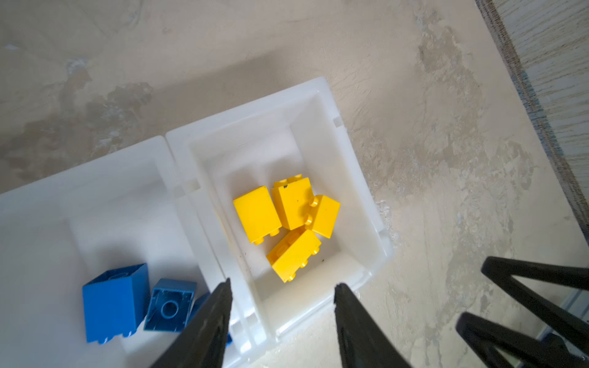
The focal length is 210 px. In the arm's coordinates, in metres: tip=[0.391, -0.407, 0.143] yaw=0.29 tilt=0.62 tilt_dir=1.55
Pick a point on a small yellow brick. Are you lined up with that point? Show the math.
Small yellow brick: pixel (254, 207)
Where the gripper would land if it went straight down: (257, 248)
Gap right in the image ≈ -0.006 m
Gap up in the image ≈ 0.038 m
Image right, in the arm's axes = (cos(yaw), sin(yaw)) = (cos(0.29), sin(0.29)) = (0.958, 0.286)
Image up, in the arm's axes = (-sin(yaw), cos(yaw)) = (-0.286, 0.958)
Move = gap right * image right + gap up * image up = -0.006 * (0.958, 0.286) + 0.038 * (-0.286, 0.958) = (-0.017, 0.035) m
New position = tip + move = (0.391, -0.407) + (-0.017, 0.035) = (0.374, -0.372) m
Length of the move = sqrt((-0.017)^2 + 0.035^2) = 0.039 m
Lined up (within 0.02 m)? 0.039 >= 0.02, so no
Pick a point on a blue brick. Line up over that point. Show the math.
Blue brick: pixel (115, 295)
Where the gripper would land if it went straight down: (257, 248)
Gap right in the image ≈ -0.105 m
Gap up in the image ≈ -0.021 m
Image right, in the arm's axes = (cos(yaw), sin(yaw)) = (cos(0.29), sin(0.29)) = (0.958, 0.286)
Image up, in the arm's axes = (-sin(yaw), cos(yaw)) = (-0.286, 0.958)
Move = gap right * image right + gap up * image up = -0.105 * (0.958, 0.286) + (-0.021) * (-0.286, 0.958) = (-0.095, -0.050) m
New position = tip + move = (0.391, -0.407) + (-0.095, -0.050) = (0.296, -0.457) m
Length of the move = sqrt((-0.095)^2 + (-0.050)^2) = 0.107 m
Lined up before moving (within 0.02 m)? 0.107 >= 0.02, so no
